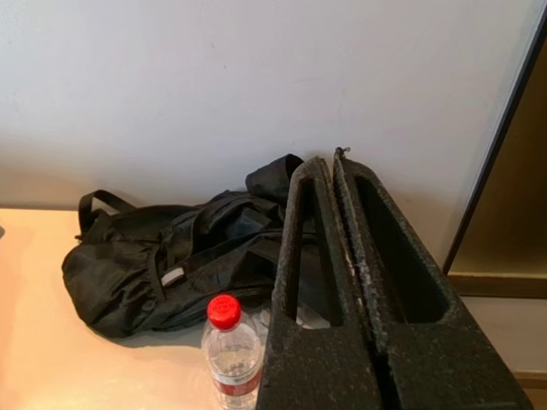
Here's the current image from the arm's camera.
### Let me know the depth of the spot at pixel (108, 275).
Close to 67.6 cm.

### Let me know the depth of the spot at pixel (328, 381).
Close to 7.8 cm.

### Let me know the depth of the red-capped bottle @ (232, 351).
Close to 52.3 cm.

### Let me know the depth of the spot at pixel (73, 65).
Close to 66.0 cm.

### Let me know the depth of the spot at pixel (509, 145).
Close to 74.0 cm.

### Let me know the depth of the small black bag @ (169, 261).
Close to 69.4 cm.

